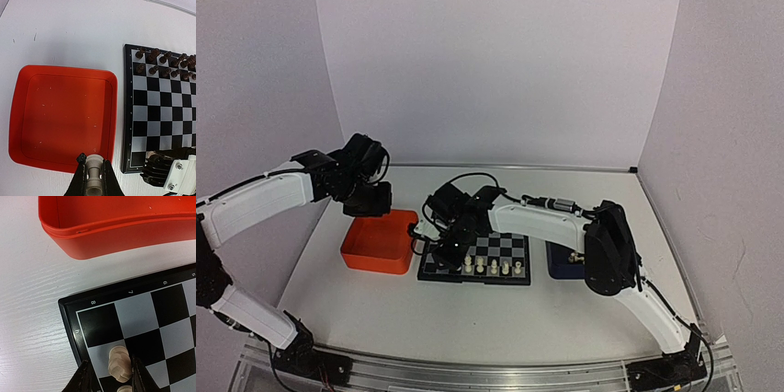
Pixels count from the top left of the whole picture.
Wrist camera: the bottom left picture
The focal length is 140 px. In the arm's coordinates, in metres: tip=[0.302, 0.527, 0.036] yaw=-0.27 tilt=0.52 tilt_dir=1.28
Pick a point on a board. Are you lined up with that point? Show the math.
Board: pixel (176, 298)
Where the gripper would land: (110, 365)
Offset right in the image ~ 0.058 m
Offset up in the image ~ 0.048 m
Image right, in the arm's axes = (cos(yaw), sin(yaw)) = (cos(-0.27), sin(-0.27)) = (0.964, -0.267)
Image up, in the arm's axes = (-sin(yaw), cos(yaw)) = (0.267, 0.964)
Move = offset right * image right + offset up * image up = 0.058 * (0.964, -0.267) + 0.048 * (0.267, 0.964) = (0.069, 0.031) m
New position = tip + move = (0.302, 0.527) + (0.069, 0.031) = (0.371, 0.558) m
Distance to move = sqrt(0.069**2 + 0.031**2) = 0.076 m
Lined up (within 0.02 m)? 0.076 >= 0.02, so no
